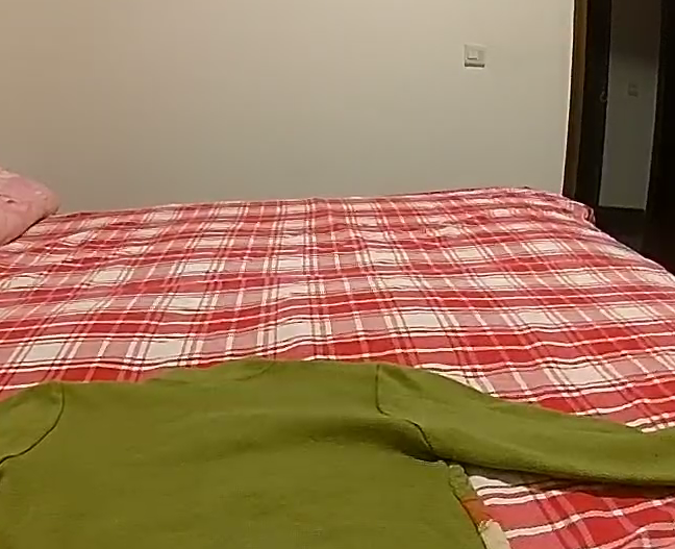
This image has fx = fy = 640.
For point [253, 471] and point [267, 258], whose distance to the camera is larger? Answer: Point [267, 258]
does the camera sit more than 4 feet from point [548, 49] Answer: Yes
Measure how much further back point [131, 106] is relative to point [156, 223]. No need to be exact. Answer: 3 feet
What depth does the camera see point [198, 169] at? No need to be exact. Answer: 8 feet
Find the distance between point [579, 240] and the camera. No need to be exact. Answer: 4 feet
